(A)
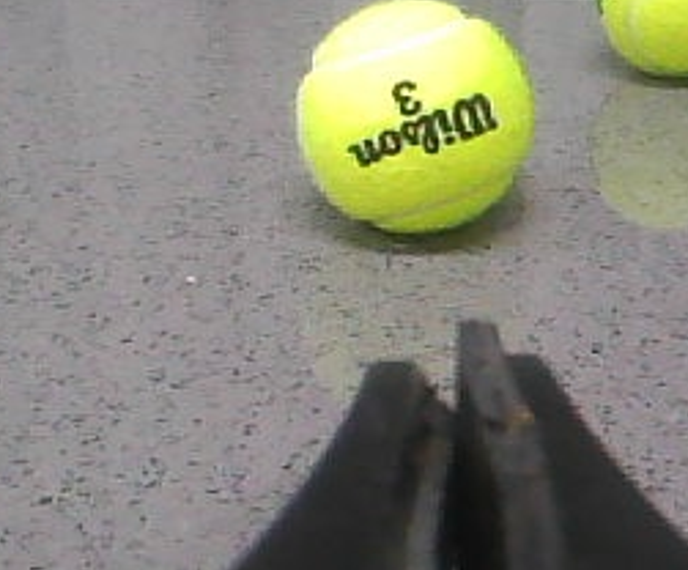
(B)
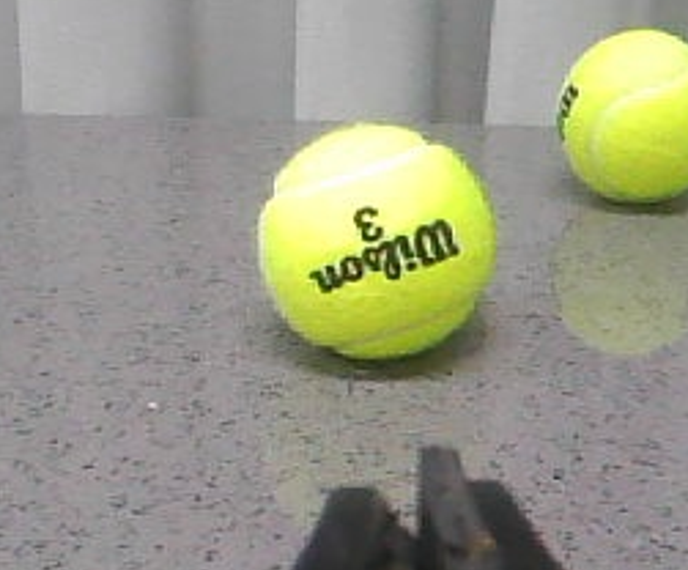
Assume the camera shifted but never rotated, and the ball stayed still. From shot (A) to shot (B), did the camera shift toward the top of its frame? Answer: yes
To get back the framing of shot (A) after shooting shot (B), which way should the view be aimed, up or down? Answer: down
